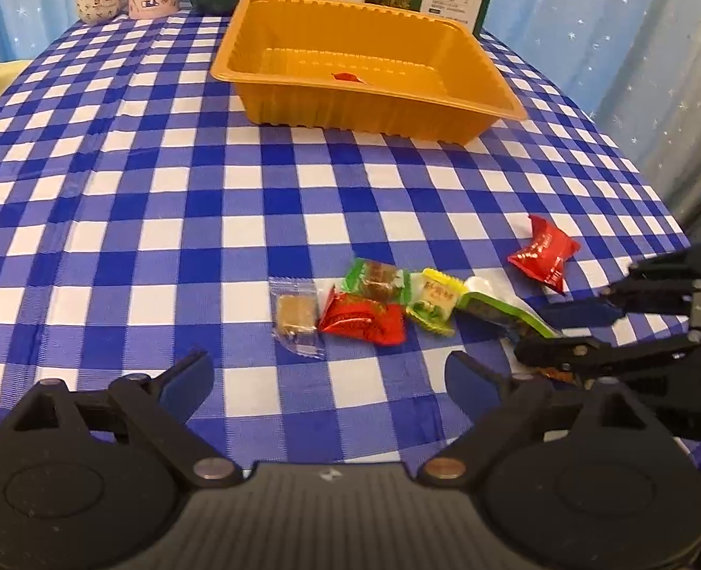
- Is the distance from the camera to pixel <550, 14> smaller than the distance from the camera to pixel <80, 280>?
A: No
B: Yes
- A
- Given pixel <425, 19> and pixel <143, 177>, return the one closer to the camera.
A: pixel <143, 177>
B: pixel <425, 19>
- A
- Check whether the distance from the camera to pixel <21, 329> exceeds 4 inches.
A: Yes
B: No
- A
